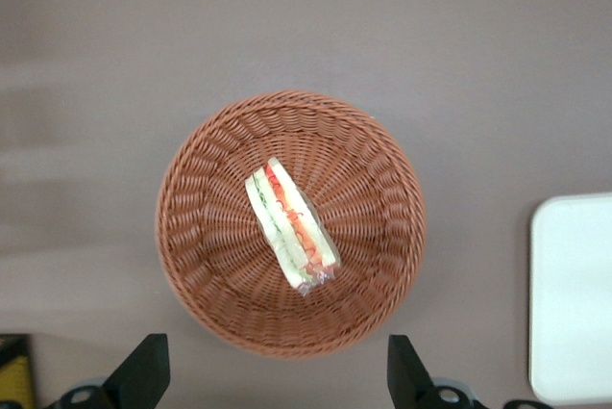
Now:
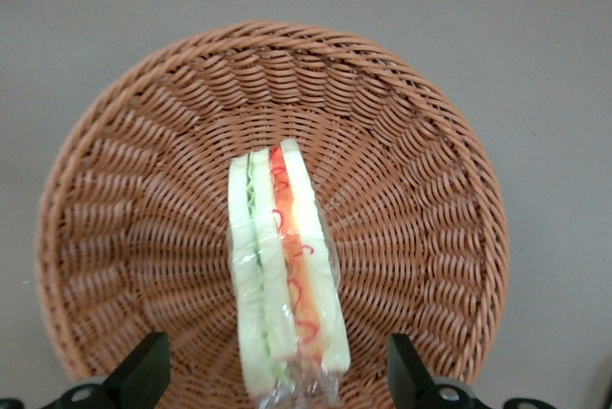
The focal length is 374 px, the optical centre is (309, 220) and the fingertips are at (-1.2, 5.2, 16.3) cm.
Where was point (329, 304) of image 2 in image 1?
[316, 235]
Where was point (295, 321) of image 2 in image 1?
[304, 250]
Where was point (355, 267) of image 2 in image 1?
[337, 215]
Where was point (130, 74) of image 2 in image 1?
[176, 158]
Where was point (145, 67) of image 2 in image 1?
[182, 151]
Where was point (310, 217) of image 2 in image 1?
[296, 197]
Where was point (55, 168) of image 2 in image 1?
[157, 221]
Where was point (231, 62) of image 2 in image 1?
[224, 129]
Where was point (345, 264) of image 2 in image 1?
[331, 215]
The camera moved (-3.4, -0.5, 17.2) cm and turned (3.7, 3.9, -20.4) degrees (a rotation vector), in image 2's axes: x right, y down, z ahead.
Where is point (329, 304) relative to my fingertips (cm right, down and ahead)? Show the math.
Same point in image 1: (316, 235)
Lens distortion: small
Without the rotation = (316, 235) rotated by (-3.7, -3.9, 20.4) degrees = (281, 256)
Shift in x = 281 - 329 = -48 px
Pixels from centre = 281 - 309 = -28 px
Depth = (focal length × move right - pixels from centre × move ahead) / shift = (374 × (-3.4) - (-28) × 17.2) / (-48) = (-1271.6 - (-481.6)) / (-48) = -790 / (-48) = 16.5 cm
Right of the camera = (x - centre x) × depth / focal length = (329 - 309) × 16.5 / 374 = 0.9 cm
Down from the camera = (y - centre y) × depth / focal length = (304 - 220) × 16.5 / 374 = 3.7 cm
Offset = (right, down, depth) - fingertips = (0.9, 3.7, 16.5) - (-1.2, 5.2, 16.3) = (2.1, -1.5, 0.2) cm
Would closing now pinch that exact spot? maybe
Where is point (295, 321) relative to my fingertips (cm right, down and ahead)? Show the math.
Same point in image 1: (304, 250)
Lens distortion: small
Without the rotation = (304, 250) rotated by (-3.7, -3.9, 20.4) degrees = (264, 266)
Shift in y = 266 - 321 = -55 px
Pixels from centre = 266 - 220 = 46 px
Depth = (focal length × move down - pixels from centre × move ahead) / shift = (374 × (-0.5) - 46 × 17.2) / (-55) = (-187 - 791.2) / (-55) = -978.2 / (-55) = 17.8 cm
Right of the camera = (x - centre x) × depth / focal length = (295 - 309) × 17.8 / 374 = -0.7 cm
Down from the camera = (y - centre y) × depth / focal length = (321 - 220) × 17.8 / 374 = 4.8 cm
Offset = (right, down, depth) - fingertips = (-0.7, 4.8, 17.8) - (-1.2, 5.2, 16.3) = (0.5, -0.4, 1.5) cm
Would closing now pinch that exact spot? maybe
